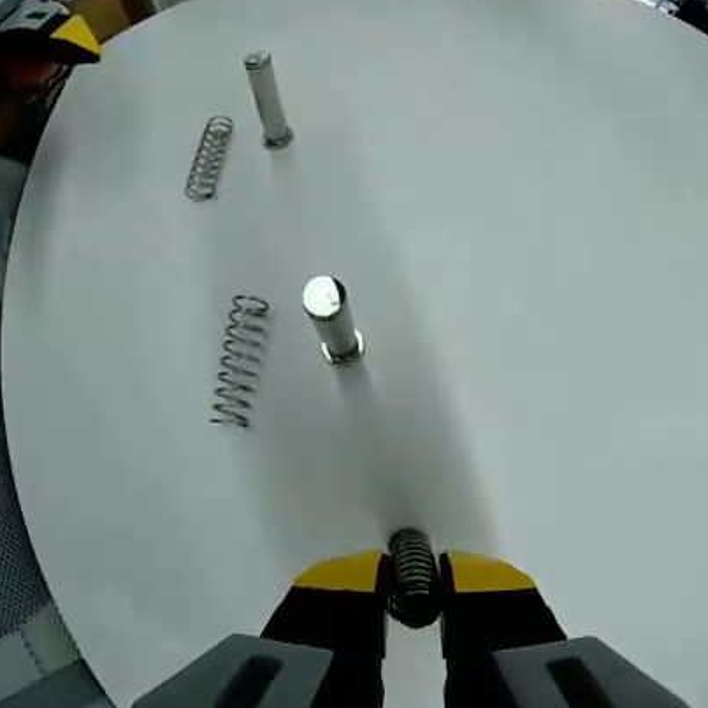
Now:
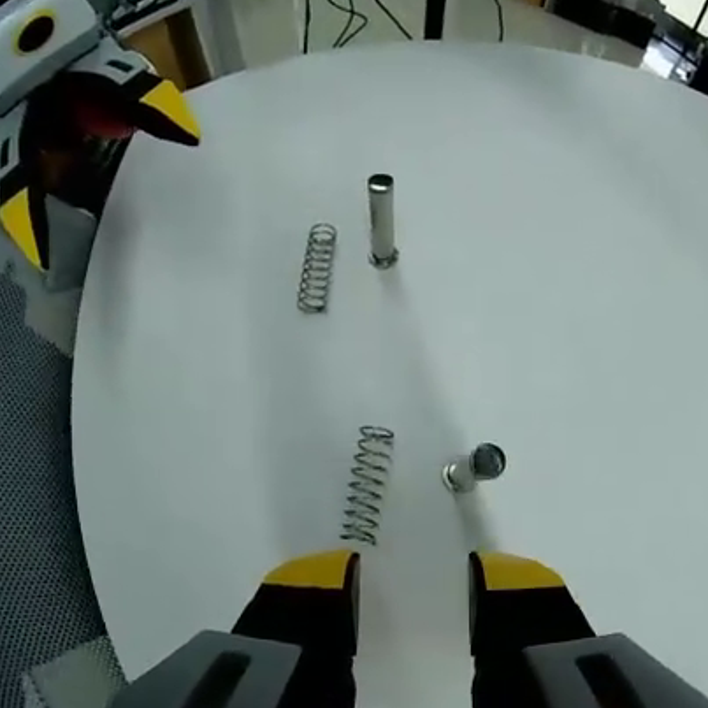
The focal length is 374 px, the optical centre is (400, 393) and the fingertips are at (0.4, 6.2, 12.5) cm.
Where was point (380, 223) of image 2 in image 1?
[266, 103]
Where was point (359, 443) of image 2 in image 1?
[230, 314]
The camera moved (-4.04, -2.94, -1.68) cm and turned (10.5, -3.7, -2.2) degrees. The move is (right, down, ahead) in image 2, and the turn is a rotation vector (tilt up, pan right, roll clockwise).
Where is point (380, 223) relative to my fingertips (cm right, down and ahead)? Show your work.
In image 1: (266, 103)
Lens distortion: too large to triangulate
Estimated depth: about 16.9 cm
Right of the camera: about -1.0 cm
Down from the camera: about -8.3 cm
From the fingertips = (right, down, depth) - fingertips = (-1.0, -8.3, 16.9) - (0.4, 6.2, 12.5) = (-1.4, -14.5, 4.4) cm
Would closing now pinch that exact spot? no
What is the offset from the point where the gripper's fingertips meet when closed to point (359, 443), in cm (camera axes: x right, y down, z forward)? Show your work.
In image 1: (230, 314)
Lens distortion: too large to triangulate
Estimated depth: about 17.1 cm
Right of the camera = (x - centre x) * depth / focal length = (359 - 400) * 17.1 / 374 = -1.9 cm
Down from the camera = (y - centre y) * depth / focal length = (443 - 393) * 17.1 / 374 = 2.3 cm
From the fingertips = (right, down, depth) - fingertips = (-1.9, 2.3, 17.1) - (0.4, 6.2, 12.5) = (-2.3, -3.9, 4.6) cm
Would closing now pinch that exact spot? no
